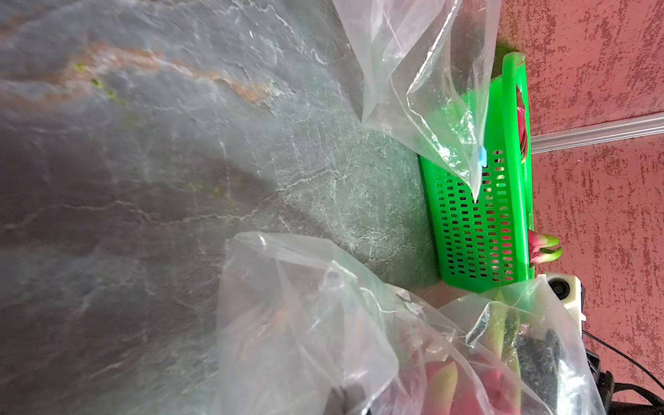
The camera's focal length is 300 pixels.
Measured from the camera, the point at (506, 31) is 17.6 inches away.
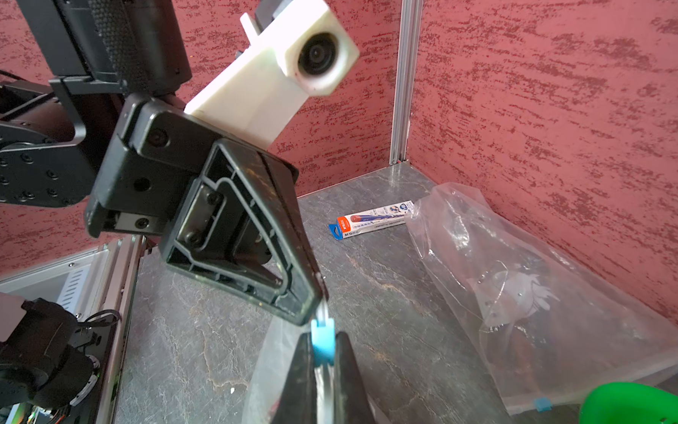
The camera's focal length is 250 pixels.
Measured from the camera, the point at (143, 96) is 4.0 inches away.
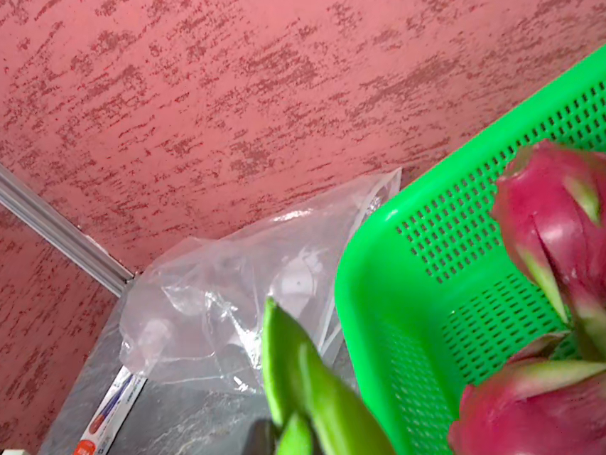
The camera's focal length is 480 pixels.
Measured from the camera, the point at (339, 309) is 14.9 inches away.
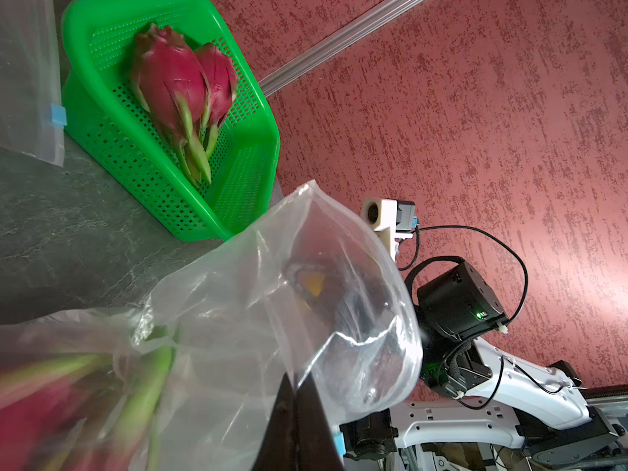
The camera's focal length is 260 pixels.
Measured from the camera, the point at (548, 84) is 24.7 inches away.
